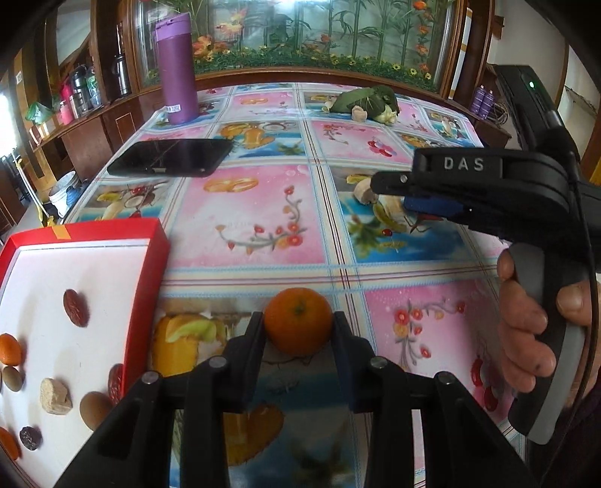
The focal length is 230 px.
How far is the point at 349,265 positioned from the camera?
0.162 meters

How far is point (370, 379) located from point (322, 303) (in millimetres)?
48

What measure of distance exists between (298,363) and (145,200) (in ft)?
0.695

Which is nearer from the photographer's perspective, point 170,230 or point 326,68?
point 170,230

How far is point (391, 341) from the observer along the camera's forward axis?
0.422 feet

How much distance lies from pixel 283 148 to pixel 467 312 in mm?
259

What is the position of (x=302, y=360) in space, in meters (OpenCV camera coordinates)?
(0.003, 0.057, 0.121)

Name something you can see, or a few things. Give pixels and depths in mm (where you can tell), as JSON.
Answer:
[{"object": "small orange fruit", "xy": [9, 349]}, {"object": "red tray", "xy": [147, 278], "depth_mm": 119}, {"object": "tan chunk", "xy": [55, 397]}, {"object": "dark dried fruit", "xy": [30, 438]}, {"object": "bench", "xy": [248, 210], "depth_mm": 190}]

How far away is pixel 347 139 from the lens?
0.288 meters

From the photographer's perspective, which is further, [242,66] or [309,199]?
[242,66]

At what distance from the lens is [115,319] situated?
116 mm

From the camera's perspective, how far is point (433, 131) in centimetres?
37.7

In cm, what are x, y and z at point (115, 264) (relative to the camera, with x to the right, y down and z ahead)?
(-14.3, 0.4, 14.0)

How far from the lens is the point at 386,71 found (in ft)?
2.934

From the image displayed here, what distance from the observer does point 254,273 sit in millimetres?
154

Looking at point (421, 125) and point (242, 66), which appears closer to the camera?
point (421, 125)

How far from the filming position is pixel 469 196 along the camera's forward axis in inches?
3.22
